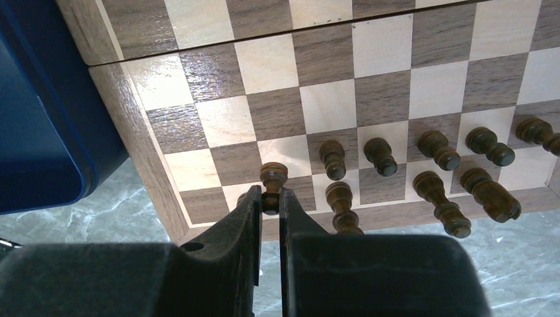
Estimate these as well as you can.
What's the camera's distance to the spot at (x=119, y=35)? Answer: Maybe 5.9in.
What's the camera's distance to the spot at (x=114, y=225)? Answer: Maybe 9.7in.
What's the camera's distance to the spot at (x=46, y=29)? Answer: Maybe 5.4in.
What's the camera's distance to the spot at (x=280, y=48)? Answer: Maybe 6.0in.
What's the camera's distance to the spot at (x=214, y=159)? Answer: Maybe 7.3in.
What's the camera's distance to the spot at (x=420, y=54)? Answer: Maybe 6.0in.
